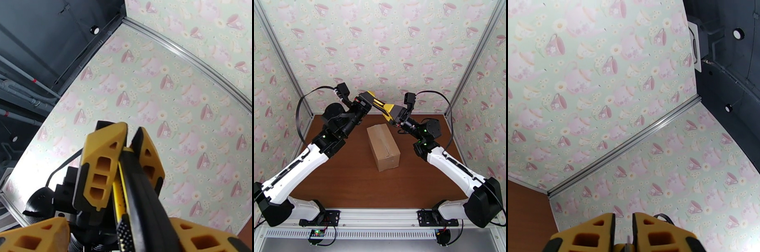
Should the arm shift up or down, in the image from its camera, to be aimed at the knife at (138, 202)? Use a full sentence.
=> Per the wrist feed, pointing the jaws at the knife at (138, 202) needs a move up.
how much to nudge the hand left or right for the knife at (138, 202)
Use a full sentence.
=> The lateral offset of the knife at (138, 202) from the gripper fingertips is 0.6 cm right.
